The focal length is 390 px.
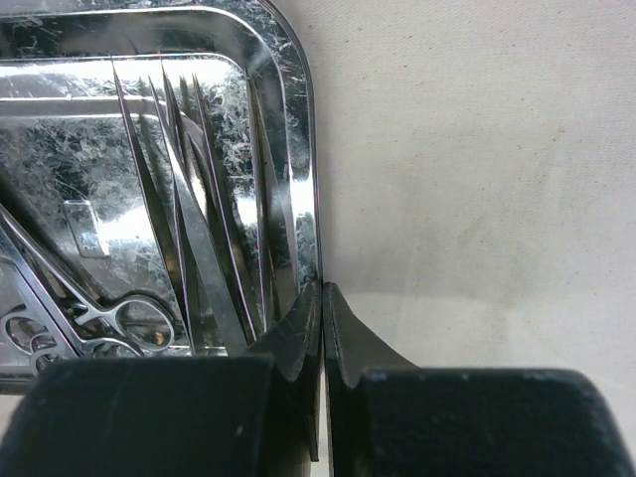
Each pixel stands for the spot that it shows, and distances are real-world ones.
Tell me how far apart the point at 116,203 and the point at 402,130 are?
0.107m

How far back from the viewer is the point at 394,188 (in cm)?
13.7

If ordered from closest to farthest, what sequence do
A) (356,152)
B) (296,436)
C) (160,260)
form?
(296,436) → (356,152) → (160,260)

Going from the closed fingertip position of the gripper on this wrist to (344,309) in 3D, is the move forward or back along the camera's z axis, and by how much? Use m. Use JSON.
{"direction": "back", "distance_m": 0.037}

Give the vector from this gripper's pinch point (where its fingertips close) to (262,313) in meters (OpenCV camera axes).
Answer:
(-0.025, 0.011, 0.015)

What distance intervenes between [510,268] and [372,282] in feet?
0.173

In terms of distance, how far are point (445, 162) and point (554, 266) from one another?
0.060 m

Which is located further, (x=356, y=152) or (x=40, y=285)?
(x=40, y=285)

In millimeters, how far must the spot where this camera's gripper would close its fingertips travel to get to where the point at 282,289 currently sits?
18

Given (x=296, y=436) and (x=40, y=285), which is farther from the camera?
(x=40, y=285)

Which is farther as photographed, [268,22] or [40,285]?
[40,285]

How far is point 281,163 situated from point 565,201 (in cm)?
9.9

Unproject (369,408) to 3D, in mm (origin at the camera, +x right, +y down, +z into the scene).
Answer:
(4, 13, 32)

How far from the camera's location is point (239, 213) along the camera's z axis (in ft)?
0.474

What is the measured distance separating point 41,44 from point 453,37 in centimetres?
12.8

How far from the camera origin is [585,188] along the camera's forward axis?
0.132 metres

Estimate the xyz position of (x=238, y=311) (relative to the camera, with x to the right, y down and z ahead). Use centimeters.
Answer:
(-3.6, 2.8, 16.2)

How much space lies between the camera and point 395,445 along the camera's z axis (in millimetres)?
30

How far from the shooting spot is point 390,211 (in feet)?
0.463

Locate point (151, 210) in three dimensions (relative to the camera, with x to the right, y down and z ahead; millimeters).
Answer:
(-65, -13, 145)

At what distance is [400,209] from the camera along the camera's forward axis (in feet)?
0.461

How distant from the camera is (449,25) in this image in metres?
0.114

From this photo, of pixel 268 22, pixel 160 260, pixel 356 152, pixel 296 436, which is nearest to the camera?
pixel 296 436

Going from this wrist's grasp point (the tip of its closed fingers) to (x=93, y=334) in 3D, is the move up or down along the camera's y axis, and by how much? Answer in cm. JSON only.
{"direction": "down", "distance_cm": 2.3}

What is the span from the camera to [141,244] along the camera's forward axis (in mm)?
153

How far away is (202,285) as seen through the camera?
161 mm
